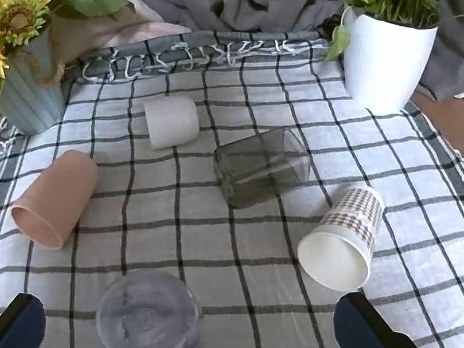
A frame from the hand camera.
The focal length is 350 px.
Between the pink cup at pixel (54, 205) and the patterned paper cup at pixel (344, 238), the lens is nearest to the patterned paper cup.
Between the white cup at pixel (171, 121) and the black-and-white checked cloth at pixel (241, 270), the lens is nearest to the black-and-white checked cloth.
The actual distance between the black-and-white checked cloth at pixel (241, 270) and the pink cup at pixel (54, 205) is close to 20.4 cm.
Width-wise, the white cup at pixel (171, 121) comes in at 6.5 cm.
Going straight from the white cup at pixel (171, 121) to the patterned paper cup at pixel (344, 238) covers 25.0 cm.
